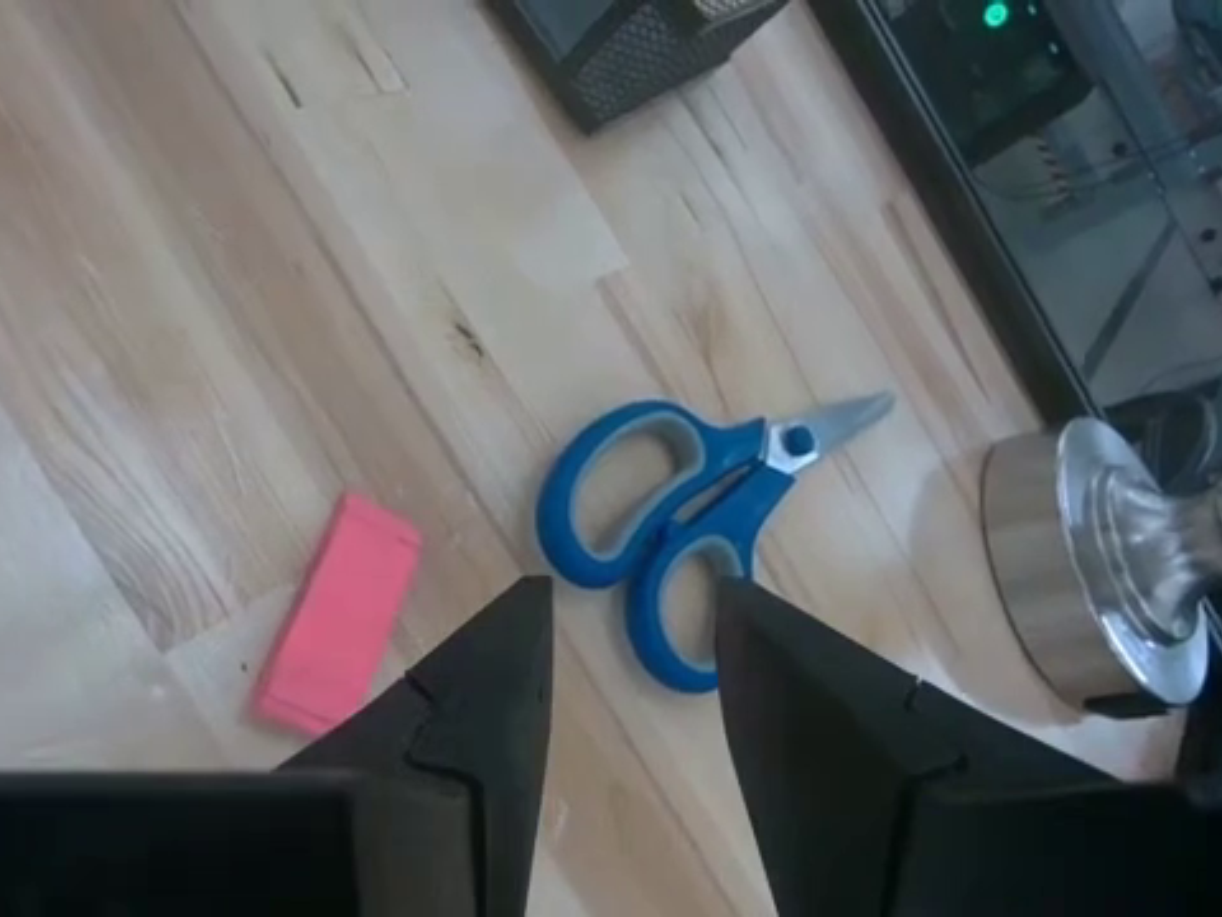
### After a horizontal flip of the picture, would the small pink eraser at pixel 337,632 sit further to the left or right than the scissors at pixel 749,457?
right

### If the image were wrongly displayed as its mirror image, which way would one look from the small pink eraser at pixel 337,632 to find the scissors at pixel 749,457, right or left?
left

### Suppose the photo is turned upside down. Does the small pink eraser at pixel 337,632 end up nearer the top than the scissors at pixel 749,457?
yes

